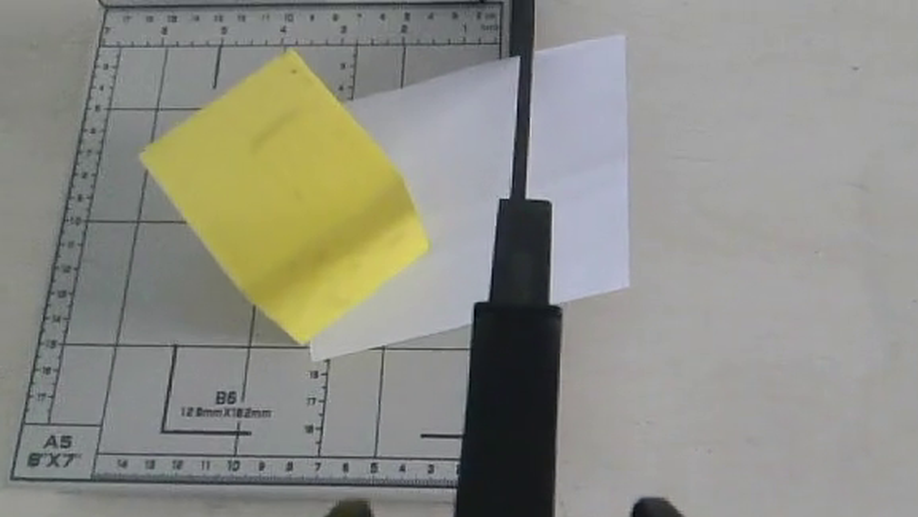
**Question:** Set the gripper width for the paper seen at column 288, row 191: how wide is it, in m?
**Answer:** 0.060 m

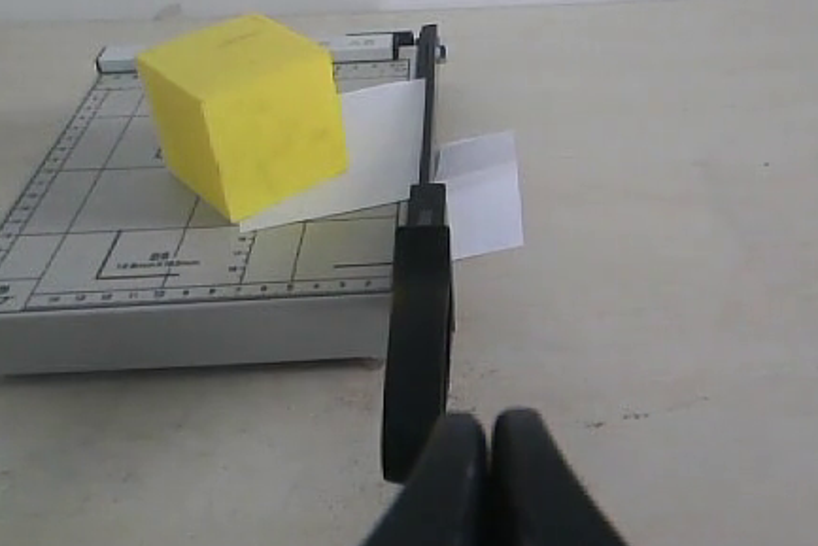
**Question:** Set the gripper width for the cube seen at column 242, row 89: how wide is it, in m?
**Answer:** 0.084 m

